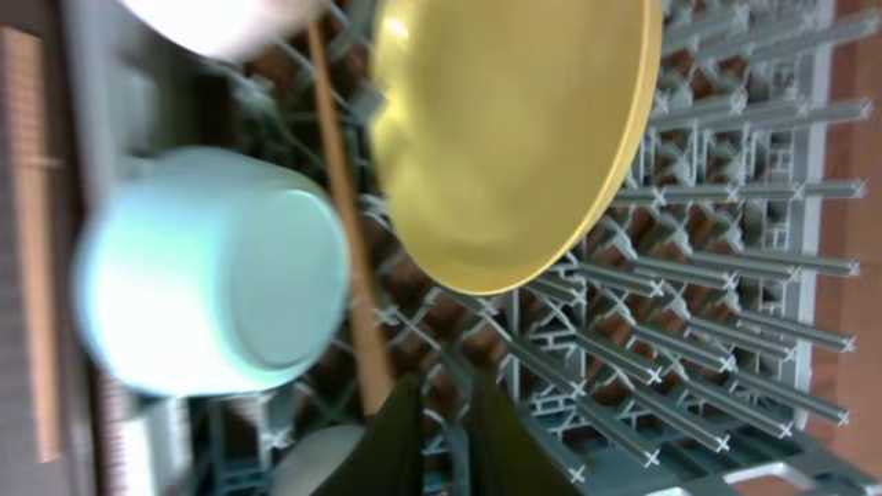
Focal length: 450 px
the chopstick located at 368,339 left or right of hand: left
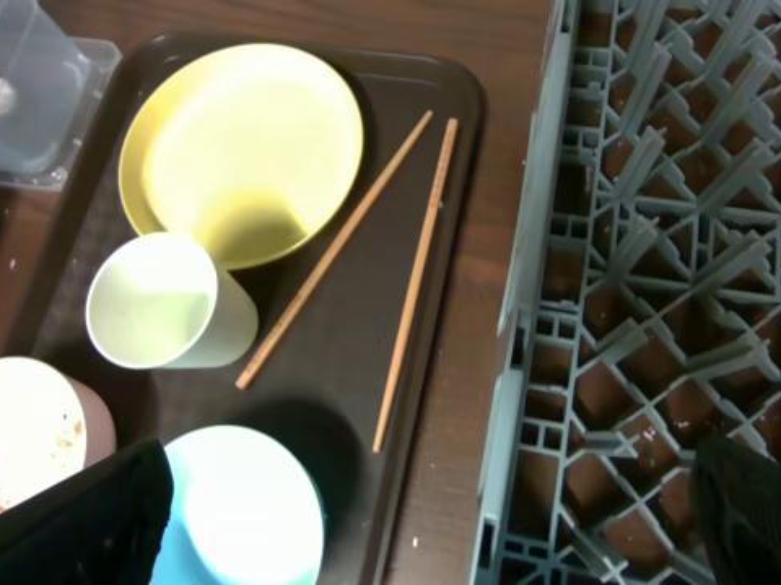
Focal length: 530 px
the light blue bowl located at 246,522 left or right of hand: left
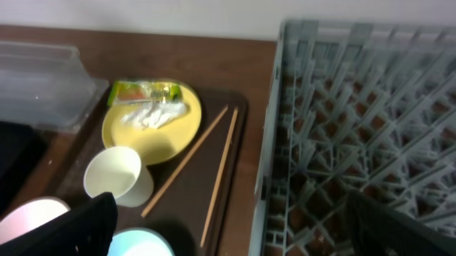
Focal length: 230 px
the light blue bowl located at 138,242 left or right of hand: left
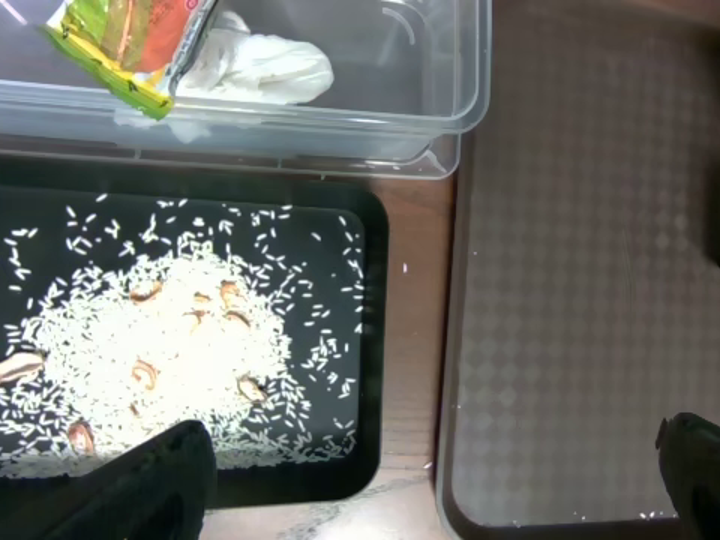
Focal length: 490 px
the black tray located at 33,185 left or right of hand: left
